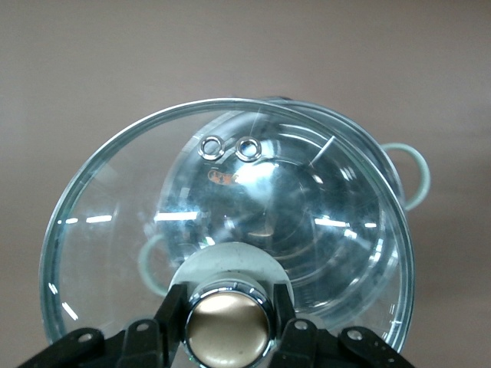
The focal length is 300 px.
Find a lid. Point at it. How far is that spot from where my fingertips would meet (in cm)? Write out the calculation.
Where the fingertips would meet: pixel (229, 299), depth ~ 16.4 cm
Lid: pixel (270, 178), depth ~ 22.5 cm
Ahead = object depth - fingertip depth = 22.5 - 16.4 = 6.1 cm
Right of the fingertips ~ 2.7 cm
Down from the fingertips ~ -6.9 cm
Straight-line distance = sqrt(ahead**2 + right**2 + down**2) = sqrt(6.1**2 + 2.7**2 + (-6.9)**2) = 9.6 cm
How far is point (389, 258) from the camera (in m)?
0.216
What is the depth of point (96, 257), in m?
0.210
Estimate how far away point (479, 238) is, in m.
0.419
